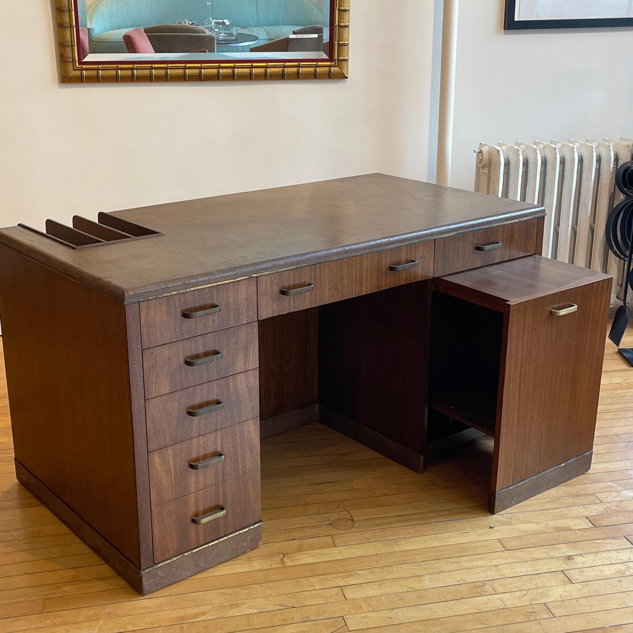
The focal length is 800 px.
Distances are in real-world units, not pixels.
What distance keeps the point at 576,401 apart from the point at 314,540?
2.93 ft

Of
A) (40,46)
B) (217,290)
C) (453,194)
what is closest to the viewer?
(217,290)

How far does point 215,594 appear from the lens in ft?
6.50

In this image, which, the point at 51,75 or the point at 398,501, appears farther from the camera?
the point at 51,75

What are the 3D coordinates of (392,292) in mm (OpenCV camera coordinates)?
(239, -77, 2507)

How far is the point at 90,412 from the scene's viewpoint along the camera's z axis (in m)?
1.98

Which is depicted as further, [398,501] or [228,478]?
[398,501]

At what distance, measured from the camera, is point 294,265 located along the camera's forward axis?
6.51ft

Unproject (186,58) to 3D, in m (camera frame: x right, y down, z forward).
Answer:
(-0.58, -1.15, 3.55)

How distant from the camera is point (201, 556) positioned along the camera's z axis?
206cm

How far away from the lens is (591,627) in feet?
6.22

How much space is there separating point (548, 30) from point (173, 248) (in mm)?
2709

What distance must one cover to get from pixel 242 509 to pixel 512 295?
3.02ft

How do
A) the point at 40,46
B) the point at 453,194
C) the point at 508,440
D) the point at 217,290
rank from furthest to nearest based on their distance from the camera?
1. the point at 40,46
2. the point at 453,194
3. the point at 508,440
4. the point at 217,290

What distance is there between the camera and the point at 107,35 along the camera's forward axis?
3421 mm

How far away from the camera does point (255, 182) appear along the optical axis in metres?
3.84

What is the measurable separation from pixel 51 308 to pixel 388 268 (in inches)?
35.0

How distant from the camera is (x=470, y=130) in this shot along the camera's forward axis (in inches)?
158

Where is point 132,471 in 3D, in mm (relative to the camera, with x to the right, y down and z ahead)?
(-428, 361, 1860)

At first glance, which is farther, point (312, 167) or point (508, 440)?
point (312, 167)

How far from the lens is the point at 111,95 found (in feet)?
11.6

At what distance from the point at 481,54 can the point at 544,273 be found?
190 centimetres

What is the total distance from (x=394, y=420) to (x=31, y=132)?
2.07 m
